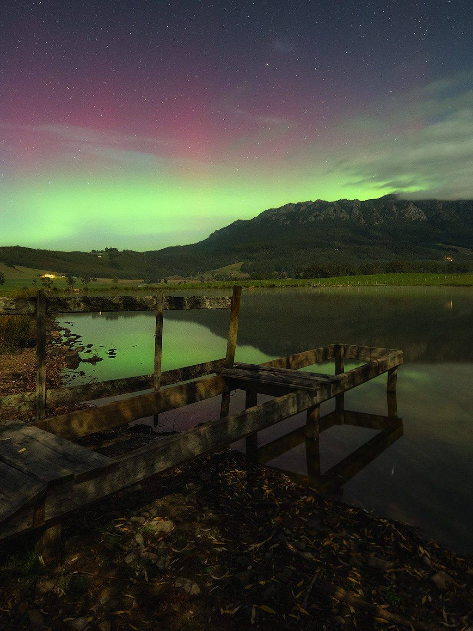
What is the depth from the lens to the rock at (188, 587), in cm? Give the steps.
Opposite edges: (175, 579), (200, 592)
Physical size parallel to the image plane ≈ 30.9 cm
Apparent size = √((200 - 175)² + (592 - 579)²) = 28 px
Focal length ≈ 400 px
Distance from the camera = focal length × physical size / apparent size = 400 × 30.9 / 28 = 441.4 cm
